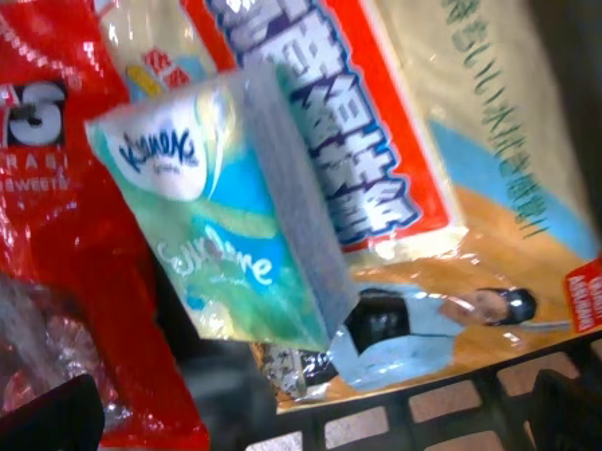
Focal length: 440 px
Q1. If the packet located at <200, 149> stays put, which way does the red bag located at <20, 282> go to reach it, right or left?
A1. right

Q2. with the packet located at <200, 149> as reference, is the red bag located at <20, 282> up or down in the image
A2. down

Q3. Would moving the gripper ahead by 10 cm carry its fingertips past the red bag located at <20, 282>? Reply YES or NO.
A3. YES

